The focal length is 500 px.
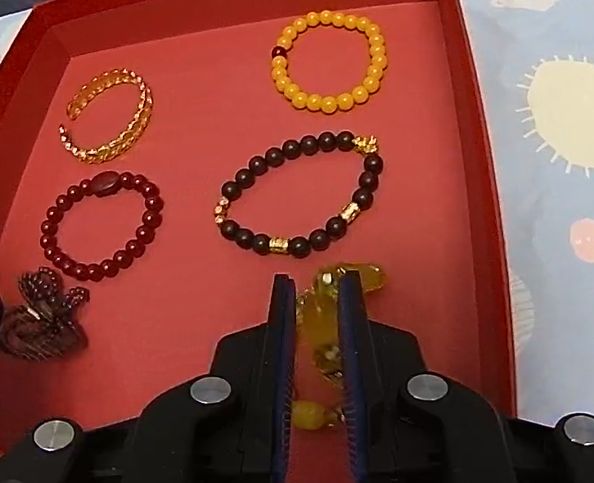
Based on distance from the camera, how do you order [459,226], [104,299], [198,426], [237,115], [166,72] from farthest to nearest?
[166,72] > [237,115] > [104,299] > [459,226] > [198,426]

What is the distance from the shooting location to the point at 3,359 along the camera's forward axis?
0.690ft

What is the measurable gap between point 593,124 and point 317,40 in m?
0.143

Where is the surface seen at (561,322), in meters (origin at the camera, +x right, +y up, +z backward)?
(0.093, -0.031, -0.163)

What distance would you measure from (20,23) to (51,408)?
12.34 inches

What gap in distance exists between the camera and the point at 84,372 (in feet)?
0.653

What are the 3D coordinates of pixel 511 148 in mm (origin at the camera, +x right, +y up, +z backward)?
(89, 37, -195)

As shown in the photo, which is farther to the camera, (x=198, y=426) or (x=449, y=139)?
(x=449, y=139)

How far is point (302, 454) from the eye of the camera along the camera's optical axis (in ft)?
0.544

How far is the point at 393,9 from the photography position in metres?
0.242

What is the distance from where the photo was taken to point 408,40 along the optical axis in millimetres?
232

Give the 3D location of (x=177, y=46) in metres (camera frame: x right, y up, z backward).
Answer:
(-0.070, 0.111, -0.272)

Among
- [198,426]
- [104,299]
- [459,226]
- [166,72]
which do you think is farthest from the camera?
[166,72]

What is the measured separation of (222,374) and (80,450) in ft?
0.101

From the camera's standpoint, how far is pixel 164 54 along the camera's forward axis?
27.2 centimetres

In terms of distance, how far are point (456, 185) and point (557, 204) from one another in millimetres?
42

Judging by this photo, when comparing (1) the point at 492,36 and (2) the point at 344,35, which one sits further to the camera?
(2) the point at 344,35

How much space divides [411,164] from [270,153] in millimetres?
60

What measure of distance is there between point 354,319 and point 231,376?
29mm

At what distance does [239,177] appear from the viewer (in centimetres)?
21.6

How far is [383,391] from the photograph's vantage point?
3.37 inches

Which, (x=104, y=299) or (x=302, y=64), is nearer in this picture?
(x=104, y=299)

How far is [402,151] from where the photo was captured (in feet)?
0.681
